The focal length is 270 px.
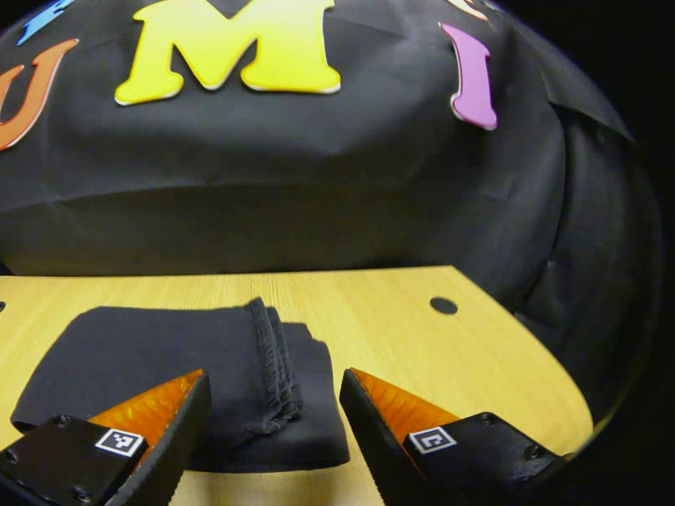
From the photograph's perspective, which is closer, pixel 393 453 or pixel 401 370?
pixel 393 453

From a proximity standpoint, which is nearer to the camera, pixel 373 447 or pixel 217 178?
pixel 373 447

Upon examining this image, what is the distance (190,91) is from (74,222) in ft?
0.986

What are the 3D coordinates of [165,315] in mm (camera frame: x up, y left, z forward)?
(-95, 229, 294)

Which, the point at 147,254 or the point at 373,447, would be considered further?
the point at 147,254

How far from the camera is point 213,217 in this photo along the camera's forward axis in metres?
0.357

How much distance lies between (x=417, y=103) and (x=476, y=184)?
217mm

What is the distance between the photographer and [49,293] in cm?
26.3

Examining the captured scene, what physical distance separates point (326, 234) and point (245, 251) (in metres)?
0.136

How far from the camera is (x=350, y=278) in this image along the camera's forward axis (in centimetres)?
48.2

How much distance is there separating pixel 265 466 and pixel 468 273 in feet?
1.974

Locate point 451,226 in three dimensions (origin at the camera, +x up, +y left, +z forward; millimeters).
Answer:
(62, -233, 504)

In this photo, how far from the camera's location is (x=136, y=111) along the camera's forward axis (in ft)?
0.756

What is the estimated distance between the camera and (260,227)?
391mm

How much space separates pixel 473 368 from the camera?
0.318 m

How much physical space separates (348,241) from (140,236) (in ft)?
1.127

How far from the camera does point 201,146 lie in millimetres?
294

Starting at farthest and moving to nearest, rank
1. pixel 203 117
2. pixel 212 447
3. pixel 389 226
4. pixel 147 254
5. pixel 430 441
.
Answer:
pixel 389 226, pixel 147 254, pixel 203 117, pixel 212 447, pixel 430 441

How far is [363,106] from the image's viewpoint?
33.0 cm

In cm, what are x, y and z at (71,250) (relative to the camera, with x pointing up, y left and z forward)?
(1.7, 45.5, 28.9)

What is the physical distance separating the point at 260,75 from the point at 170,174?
197mm

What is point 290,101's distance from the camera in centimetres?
29.8

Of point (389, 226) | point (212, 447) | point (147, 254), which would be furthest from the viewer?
point (389, 226)
